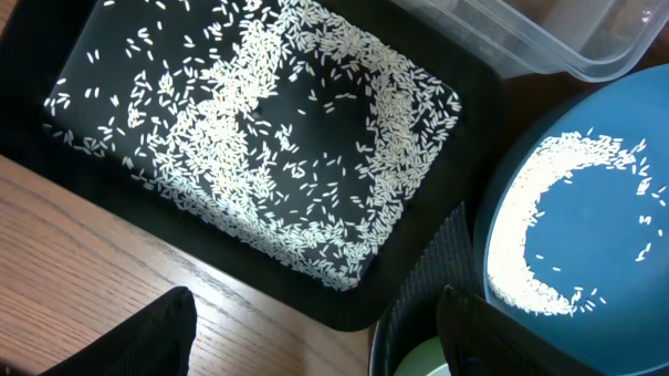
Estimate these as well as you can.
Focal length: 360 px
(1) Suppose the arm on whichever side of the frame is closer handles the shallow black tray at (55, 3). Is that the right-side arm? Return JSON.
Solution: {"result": "no"}
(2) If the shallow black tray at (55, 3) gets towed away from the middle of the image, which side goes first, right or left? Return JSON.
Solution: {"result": "left"}
